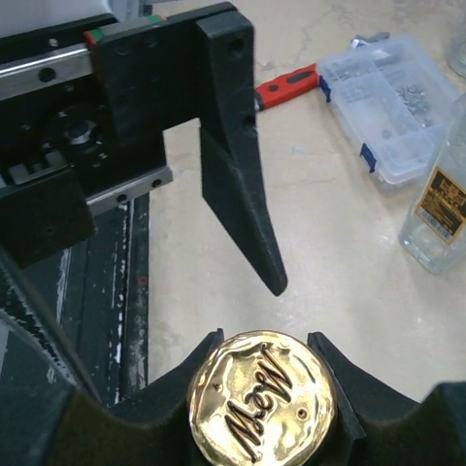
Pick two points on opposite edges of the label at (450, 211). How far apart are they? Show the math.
Actual size ≈ 4.2 cm
Edges: (425, 190), (464, 224)
Size in the image = √((464 - 425)² + (224 - 190)²) = 52 px
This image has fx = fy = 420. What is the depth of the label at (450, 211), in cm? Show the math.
Depth = focal length · actual size / size in the image = 420 · 4.2 / 52 = 33.9 cm
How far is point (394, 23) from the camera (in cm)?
62.7
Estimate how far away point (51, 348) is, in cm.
15.8
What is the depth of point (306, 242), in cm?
45.7
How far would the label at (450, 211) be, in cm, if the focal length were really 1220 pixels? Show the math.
Depth = focal length · actual size / size in the image = 1220 · 4.2 / 52 = 98.5 cm
